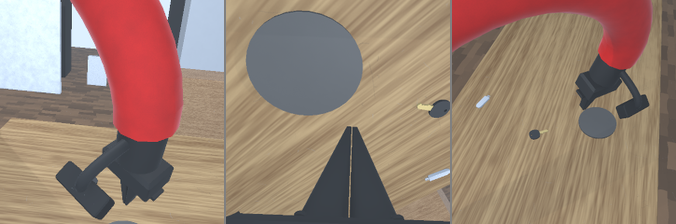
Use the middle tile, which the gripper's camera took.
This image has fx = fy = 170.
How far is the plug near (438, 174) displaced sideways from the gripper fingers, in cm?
Right 15.5cm.
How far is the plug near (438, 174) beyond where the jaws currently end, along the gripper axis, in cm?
About 11.8cm.
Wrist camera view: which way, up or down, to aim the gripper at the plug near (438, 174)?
Down.
